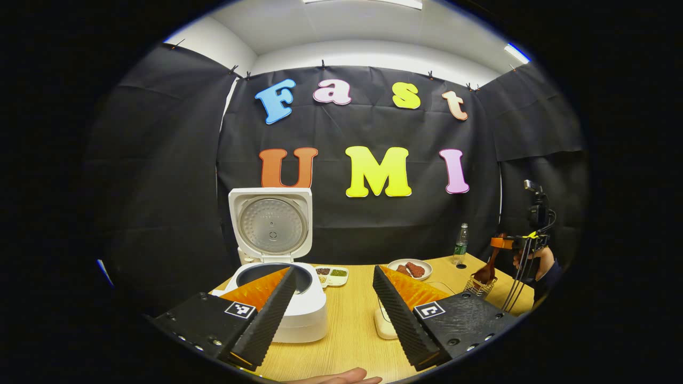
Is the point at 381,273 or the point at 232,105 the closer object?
the point at 381,273

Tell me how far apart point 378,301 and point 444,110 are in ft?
3.764

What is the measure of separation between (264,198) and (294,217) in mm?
97

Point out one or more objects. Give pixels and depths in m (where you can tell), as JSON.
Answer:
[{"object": "rice cooker", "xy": [298, 306], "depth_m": 0.230}, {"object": "bench", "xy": [347, 341]}]

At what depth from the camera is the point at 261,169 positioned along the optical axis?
2.647ft

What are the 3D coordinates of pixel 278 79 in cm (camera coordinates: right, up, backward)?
(-39.8, 83.2, -78.9)

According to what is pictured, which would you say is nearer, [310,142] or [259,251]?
[259,251]

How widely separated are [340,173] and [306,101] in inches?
20.20

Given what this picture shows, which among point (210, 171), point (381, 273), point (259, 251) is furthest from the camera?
point (210, 171)

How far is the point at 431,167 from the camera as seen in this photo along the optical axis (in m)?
0.805

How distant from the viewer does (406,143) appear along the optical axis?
82.9 centimetres

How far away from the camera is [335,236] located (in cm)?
81.6

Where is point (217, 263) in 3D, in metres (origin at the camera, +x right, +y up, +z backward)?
(-0.655, -0.417, -0.655)

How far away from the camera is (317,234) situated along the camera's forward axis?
81.2 centimetres

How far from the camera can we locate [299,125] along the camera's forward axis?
2.689 ft

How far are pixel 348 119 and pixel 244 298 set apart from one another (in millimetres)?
927

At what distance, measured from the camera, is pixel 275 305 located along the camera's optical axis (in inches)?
3.19

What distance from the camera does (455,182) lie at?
0.774 m
